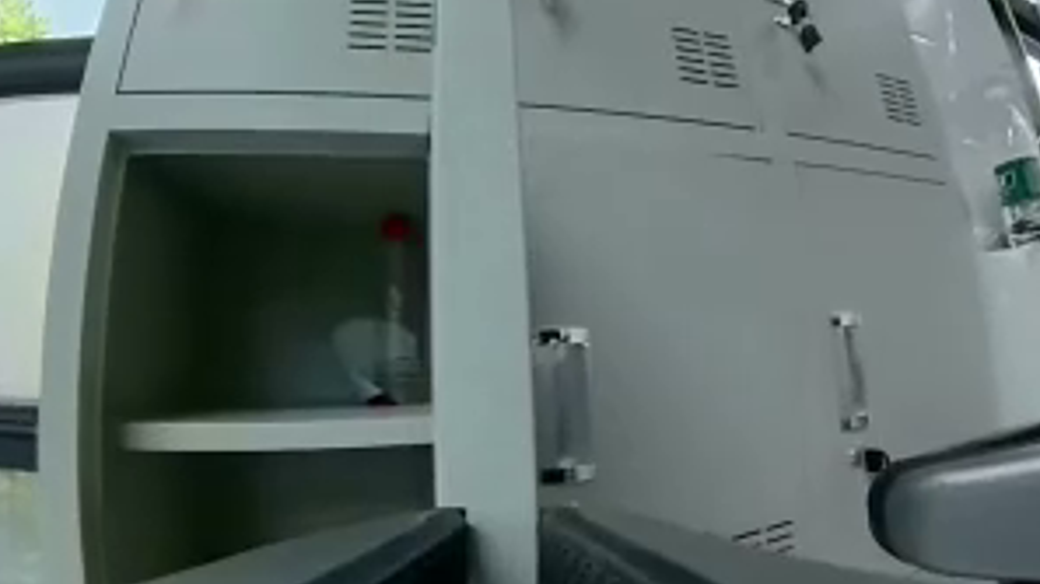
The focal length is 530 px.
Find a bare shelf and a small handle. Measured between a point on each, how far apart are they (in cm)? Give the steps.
Bare shelf: pixel (278, 435), depth ~ 32.2 cm
Small handle: pixel (558, 407), depth ~ 35.5 cm
Difference across the image ~ 18.6 cm
Depth difference = 35.5 - 32.2 = 3.3 cm
Total distance = sqrt(difference across the image**2 + depth difference**2) = sqrt(18.6**2 + 3.3**2) = 18.9 cm
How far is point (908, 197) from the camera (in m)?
0.50
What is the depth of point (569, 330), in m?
0.37
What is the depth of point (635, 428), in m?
0.37
